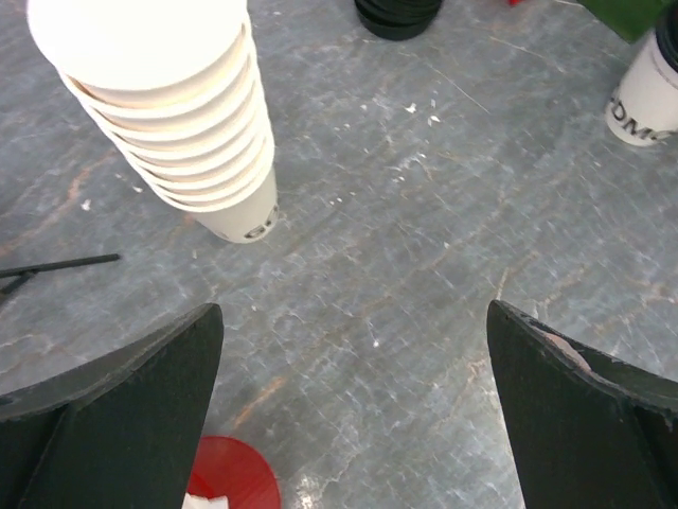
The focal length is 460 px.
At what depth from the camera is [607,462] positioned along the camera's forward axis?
0.075m

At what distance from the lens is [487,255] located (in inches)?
15.66

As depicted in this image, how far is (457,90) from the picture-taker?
0.448m

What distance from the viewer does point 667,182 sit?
16.24 inches

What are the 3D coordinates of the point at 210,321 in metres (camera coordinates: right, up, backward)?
(-0.038, -0.020, -0.137)

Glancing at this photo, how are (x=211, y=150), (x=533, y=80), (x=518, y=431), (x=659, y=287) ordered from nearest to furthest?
(x=518, y=431) < (x=211, y=150) < (x=659, y=287) < (x=533, y=80)

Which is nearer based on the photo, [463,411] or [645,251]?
[463,411]

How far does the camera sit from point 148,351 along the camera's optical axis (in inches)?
4.03

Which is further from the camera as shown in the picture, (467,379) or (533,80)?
(533,80)

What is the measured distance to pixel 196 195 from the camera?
0.930ft

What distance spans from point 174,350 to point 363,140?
1.166 ft

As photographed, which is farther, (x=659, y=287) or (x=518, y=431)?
(x=659, y=287)

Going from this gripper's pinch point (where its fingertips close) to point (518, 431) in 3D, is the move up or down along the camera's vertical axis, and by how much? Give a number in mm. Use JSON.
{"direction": "down", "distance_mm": 27}

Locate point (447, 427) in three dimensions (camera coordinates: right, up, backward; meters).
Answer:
(0.086, -0.137, -0.358)

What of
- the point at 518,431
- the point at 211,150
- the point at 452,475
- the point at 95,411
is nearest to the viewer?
the point at 95,411

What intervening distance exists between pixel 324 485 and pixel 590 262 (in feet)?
0.956

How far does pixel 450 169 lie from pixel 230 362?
0.259 metres

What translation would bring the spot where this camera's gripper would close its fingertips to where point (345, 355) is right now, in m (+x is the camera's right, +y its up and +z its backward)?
(0.001, -0.064, -0.228)

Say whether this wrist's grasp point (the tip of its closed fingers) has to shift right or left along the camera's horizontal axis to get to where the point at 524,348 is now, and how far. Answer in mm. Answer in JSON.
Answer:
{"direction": "right", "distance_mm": 42}

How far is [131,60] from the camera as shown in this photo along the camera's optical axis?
187mm

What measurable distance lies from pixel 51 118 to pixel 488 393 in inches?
18.75

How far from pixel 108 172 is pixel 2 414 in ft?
1.358

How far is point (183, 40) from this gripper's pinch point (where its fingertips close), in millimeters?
134

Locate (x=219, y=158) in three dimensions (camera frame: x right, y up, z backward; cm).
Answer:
(-6.3, 5.1, -24.8)

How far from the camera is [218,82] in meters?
0.204

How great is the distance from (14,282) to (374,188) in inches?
12.60

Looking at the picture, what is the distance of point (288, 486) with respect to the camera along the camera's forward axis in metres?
0.350
